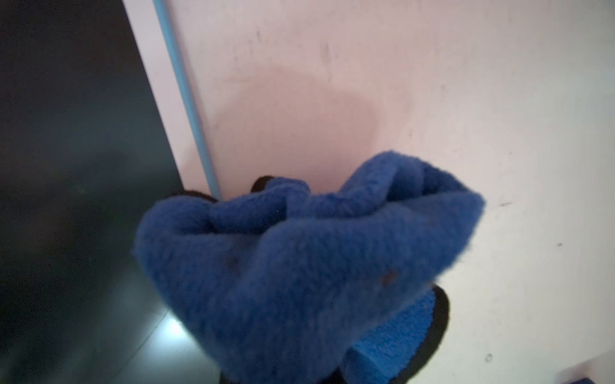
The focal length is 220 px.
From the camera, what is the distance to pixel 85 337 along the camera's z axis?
0.093m

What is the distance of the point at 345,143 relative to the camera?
9.3 centimetres

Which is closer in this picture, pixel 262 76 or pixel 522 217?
pixel 262 76

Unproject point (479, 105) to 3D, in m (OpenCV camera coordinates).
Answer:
(0.082, -0.037, 0.099)

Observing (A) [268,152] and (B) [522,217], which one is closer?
(A) [268,152]

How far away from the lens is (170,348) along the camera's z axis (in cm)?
10.0

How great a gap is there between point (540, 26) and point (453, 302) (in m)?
0.129

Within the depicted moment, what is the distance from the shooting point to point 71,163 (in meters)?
0.079

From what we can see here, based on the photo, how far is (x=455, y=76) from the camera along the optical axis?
3.72 inches

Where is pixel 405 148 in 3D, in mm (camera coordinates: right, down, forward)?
(47, -19, 98)

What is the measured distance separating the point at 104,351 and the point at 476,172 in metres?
0.189

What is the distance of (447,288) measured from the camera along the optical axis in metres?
0.116

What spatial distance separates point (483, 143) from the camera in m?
0.102

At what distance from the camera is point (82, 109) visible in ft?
0.254

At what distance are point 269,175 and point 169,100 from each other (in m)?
0.045

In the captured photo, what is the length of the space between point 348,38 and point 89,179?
4.40 inches

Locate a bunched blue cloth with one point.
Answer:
[299,259]

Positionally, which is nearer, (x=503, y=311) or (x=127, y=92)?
(x=127, y=92)
